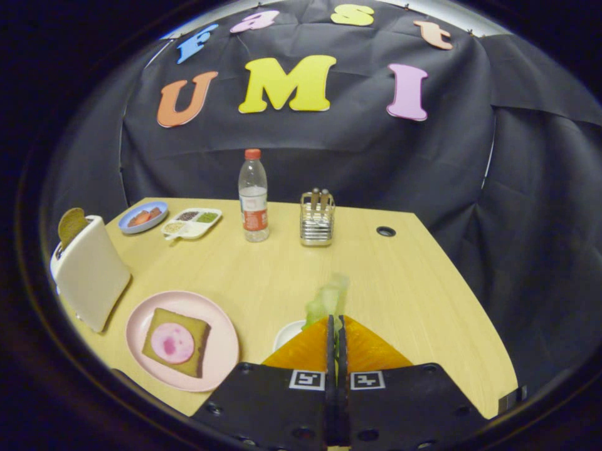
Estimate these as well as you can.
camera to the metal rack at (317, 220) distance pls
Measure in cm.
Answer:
It's roughly 45.4 centimeters from the lens.
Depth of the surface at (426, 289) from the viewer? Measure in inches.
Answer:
Approximately 12.5 inches.
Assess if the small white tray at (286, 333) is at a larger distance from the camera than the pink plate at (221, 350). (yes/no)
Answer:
yes
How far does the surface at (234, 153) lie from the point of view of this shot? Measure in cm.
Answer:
About 74.3 centimeters from the camera.
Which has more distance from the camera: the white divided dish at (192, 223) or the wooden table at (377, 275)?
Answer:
The white divided dish, it's more distant.
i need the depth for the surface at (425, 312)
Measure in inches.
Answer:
10.6 inches from the camera.
